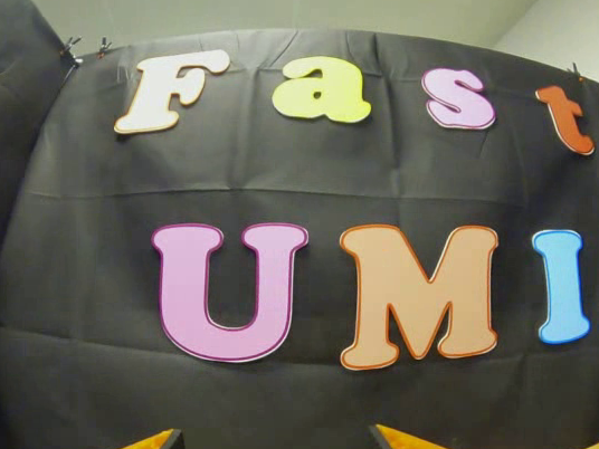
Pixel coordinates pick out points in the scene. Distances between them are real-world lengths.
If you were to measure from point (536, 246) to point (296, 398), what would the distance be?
1.989 ft

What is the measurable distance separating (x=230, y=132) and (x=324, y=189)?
269mm

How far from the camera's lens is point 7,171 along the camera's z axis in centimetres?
65.6

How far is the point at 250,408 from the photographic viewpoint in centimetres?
55.3

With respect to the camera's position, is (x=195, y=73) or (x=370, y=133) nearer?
(x=370, y=133)

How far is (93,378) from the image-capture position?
0.556 meters

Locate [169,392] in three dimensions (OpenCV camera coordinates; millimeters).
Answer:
(-241, 352, 557)

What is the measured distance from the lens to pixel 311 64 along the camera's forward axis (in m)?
0.839

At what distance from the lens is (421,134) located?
0.747 metres

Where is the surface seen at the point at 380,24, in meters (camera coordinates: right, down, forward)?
(0.546, -1.501, 1.926)

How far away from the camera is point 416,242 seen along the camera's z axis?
2.122 ft

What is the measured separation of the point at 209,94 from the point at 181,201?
0.342 metres

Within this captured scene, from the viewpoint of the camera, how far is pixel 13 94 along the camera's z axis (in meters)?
0.640

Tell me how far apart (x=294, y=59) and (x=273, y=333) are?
2.518 feet

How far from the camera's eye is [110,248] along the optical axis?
681 millimetres

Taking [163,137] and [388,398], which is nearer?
[388,398]

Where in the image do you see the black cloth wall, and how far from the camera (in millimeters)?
(286, 403), 557 millimeters
